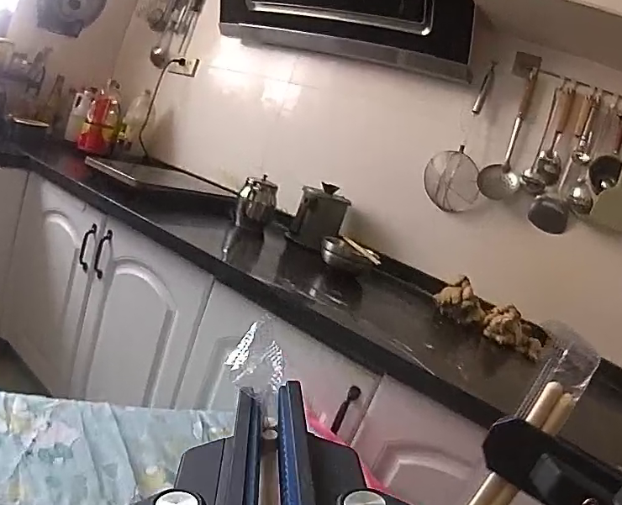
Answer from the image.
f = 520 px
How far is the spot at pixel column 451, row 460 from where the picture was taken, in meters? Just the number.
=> 0.744
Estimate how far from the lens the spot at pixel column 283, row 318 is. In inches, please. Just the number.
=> 35.5
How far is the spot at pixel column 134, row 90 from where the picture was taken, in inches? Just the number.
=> 76.8
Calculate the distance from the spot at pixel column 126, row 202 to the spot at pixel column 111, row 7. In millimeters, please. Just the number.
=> 1268
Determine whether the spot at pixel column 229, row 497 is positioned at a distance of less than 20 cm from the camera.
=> yes
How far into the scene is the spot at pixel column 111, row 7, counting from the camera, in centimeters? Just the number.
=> 191.4
